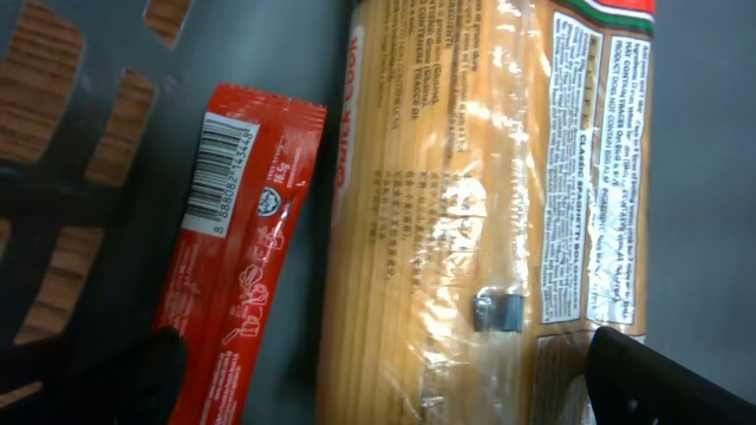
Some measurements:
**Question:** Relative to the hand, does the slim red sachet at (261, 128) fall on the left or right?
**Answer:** left

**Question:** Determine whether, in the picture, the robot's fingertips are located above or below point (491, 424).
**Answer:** above

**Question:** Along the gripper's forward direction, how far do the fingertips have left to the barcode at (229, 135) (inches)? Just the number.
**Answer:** 1.0

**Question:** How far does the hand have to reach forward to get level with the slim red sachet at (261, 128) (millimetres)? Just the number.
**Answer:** 27

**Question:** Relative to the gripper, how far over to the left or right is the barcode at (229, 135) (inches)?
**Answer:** left: 1.5

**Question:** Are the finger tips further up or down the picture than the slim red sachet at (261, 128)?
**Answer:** down

